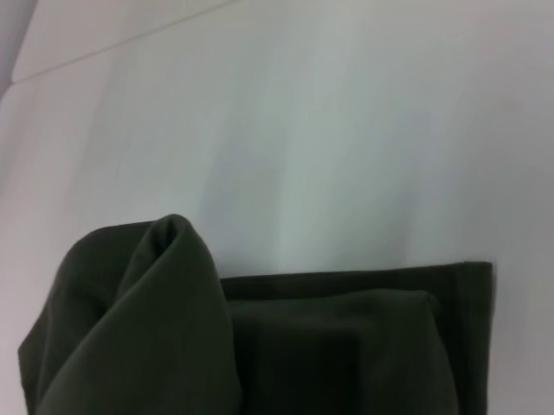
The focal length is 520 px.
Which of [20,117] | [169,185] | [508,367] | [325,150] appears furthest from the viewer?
[20,117]

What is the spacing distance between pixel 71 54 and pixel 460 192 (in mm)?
605

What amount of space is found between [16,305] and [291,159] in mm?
375

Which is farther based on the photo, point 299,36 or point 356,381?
point 299,36

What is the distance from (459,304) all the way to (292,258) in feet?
0.390

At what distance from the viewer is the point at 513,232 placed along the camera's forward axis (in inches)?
10.60

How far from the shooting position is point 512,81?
0.298 m

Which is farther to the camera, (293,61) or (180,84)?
(180,84)

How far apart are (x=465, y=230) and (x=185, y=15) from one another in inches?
15.78

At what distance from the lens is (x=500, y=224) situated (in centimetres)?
27.4

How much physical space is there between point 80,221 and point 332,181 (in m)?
0.311

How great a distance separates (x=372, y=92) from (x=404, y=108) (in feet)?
0.102

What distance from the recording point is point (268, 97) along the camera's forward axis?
426 millimetres

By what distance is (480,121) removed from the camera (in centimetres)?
30.1

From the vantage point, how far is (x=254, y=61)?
454 millimetres

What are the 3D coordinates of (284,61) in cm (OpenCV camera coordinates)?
(0.2, -12.0, 42.9)

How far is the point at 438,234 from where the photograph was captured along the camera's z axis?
0.964 feet

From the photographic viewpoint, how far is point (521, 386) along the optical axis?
0.244m

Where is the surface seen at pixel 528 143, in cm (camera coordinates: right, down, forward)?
(13.0, -3.5, 28.0)

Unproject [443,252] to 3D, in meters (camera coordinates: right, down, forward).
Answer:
(0.088, 0.024, 0.289)

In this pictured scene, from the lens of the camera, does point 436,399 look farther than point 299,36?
No

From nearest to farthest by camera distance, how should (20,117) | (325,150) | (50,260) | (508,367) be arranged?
1. (508,367)
2. (325,150)
3. (50,260)
4. (20,117)

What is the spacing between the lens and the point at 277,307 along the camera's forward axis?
32.2cm
